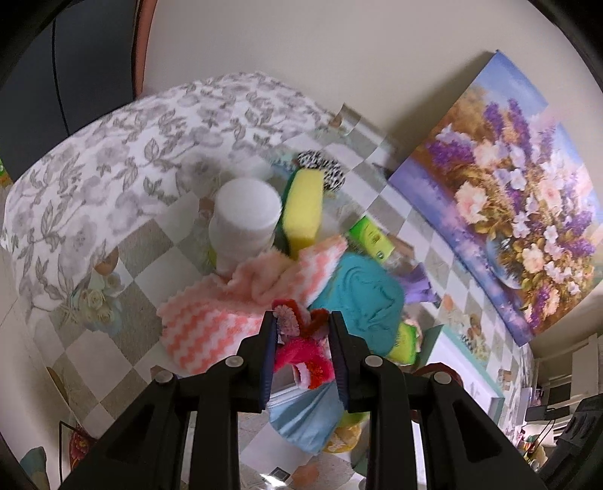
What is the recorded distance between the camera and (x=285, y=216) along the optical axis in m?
0.19

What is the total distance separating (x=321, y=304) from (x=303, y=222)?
70mm

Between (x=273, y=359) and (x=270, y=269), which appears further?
(x=270, y=269)

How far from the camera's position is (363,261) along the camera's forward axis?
7.86 inches

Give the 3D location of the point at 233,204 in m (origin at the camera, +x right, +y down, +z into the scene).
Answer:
(-0.048, -0.039, 0.159)

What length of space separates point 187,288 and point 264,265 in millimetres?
96

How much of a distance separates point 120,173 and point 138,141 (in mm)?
76

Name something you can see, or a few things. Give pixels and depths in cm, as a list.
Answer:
- yellow sponge [303, 210]: 19.5 cm
- light blue face mask [305, 418]: 17.2 cm
- pink zigzag cloth [211, 323]: 19.8 cm
- white lidded bottle [245, 222]: 15.7 cm

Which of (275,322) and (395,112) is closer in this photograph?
(275,322)

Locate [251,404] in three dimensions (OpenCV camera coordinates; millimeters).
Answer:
(-15, 46, 61)

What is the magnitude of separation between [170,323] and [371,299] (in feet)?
0.59

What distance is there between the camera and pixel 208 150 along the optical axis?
0.31 meters

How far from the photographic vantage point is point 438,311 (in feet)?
1.06

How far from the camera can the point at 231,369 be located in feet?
0.23

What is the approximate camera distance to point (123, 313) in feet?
0.60

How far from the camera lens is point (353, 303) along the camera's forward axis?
0.18 metres

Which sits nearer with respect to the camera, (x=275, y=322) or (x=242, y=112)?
(x=275, y=322)

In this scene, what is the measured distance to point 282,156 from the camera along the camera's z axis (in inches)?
13.77
